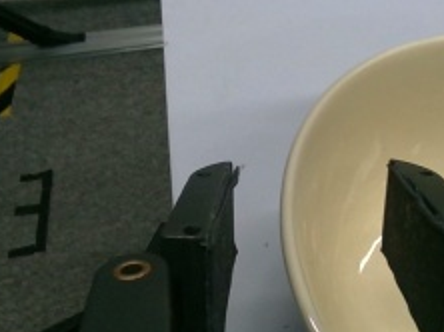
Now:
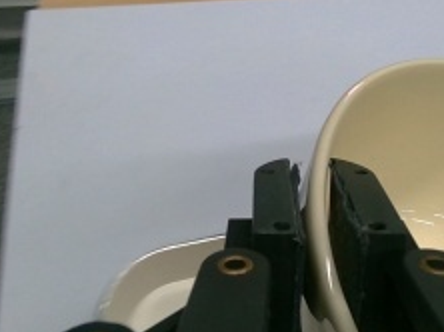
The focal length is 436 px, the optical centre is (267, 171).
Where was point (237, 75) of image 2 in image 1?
out of view
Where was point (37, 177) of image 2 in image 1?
[190, 89]
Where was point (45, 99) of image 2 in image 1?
[186, 13]
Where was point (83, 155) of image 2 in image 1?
[234, 68]
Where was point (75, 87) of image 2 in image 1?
[215, 1]
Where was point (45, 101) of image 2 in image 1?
[186, 15]
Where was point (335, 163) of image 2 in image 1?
on the gripper
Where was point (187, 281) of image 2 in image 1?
[366, 199]
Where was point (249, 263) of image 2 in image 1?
on the gripper
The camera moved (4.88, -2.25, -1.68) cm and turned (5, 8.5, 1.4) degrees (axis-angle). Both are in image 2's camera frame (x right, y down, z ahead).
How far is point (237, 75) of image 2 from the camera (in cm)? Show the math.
In image 1: out of view, so can't triangulate
Depth by eye ≈ 28.9 cm
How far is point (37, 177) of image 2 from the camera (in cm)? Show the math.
In image 1: (190, 89)
Lens distortion: small
With the camera's turn undone = (190, 89) rotated by (-5, -8.5, -1.4) degrees = (121, 128)
Shift in x = 121 - 37 = 84 px
Pixels from centre = 121 - 267 = -146 px
Depth = (focal length · move right - pixels from centre · move ahead) / shift = (436 · 4.88 - (-146) · (-1.68)) / 84 = (2127.68 - 245.28) / 84 = 1882.4 / 84 = 22.4 cm
